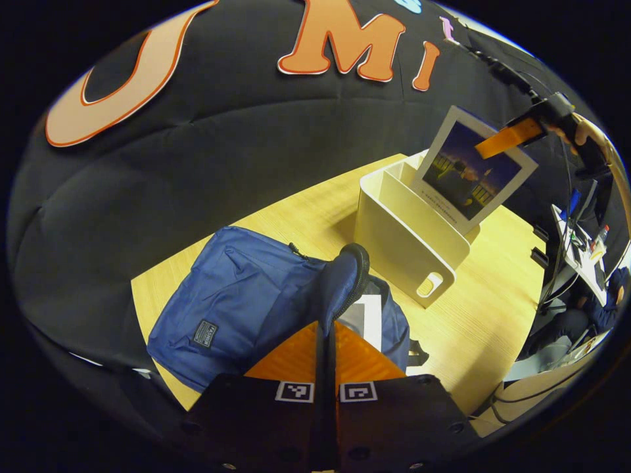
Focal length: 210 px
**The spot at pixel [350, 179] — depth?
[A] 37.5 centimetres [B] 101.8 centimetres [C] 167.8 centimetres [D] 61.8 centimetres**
[D] 61.8 centimetres

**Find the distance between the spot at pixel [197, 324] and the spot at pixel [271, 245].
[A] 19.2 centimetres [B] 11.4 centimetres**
[A] 19.2 centimetres

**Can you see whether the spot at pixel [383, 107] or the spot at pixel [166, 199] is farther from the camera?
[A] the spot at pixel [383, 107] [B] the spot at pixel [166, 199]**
[A] the spot at pixel [383, 107]

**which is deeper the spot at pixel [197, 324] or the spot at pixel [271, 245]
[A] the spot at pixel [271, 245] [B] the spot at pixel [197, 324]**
[A] the spot at pixel [271, 245]

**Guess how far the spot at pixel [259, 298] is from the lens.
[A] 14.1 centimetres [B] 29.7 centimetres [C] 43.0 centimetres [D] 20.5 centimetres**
[B] 29.7 centimetres

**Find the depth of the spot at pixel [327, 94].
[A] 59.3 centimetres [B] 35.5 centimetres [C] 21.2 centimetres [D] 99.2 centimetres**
[B] 35.5 centimetres

